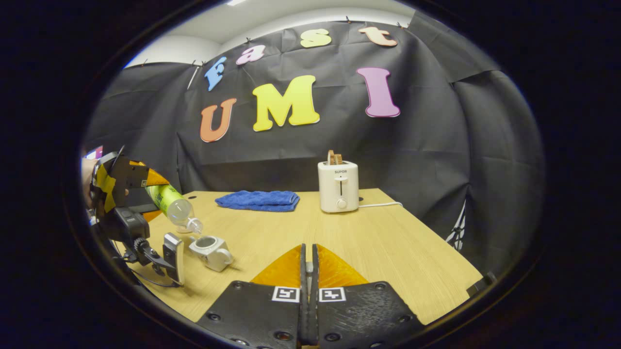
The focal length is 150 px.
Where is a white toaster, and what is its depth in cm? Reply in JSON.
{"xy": [337, 175], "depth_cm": 45.2}
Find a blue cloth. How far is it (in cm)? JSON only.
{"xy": [274, 201], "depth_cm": 55.6}
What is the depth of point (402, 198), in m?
0.63
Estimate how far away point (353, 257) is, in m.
0.25
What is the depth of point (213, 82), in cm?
75.4
